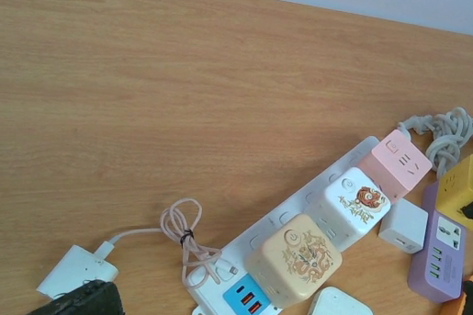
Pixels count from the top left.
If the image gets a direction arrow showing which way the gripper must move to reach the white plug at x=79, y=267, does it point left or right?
left
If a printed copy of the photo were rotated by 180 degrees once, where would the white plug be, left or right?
right
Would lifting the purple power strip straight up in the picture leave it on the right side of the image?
yes
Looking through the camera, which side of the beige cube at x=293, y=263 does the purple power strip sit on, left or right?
right
